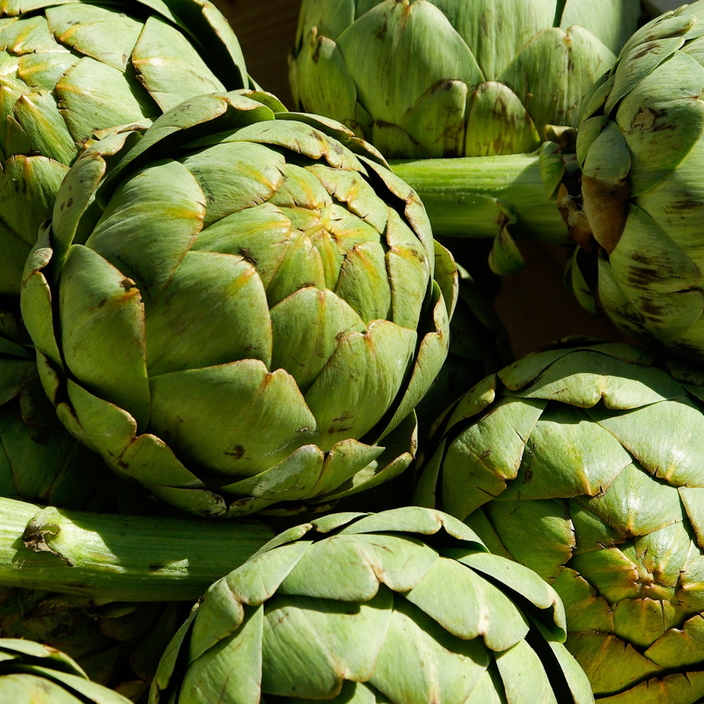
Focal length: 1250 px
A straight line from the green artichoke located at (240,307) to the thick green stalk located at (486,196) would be 104mm long.
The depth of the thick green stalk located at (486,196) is 356mm.
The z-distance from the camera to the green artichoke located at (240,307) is 281mm.
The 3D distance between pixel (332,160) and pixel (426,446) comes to 86mm.
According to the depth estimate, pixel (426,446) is 343mm from the camera.
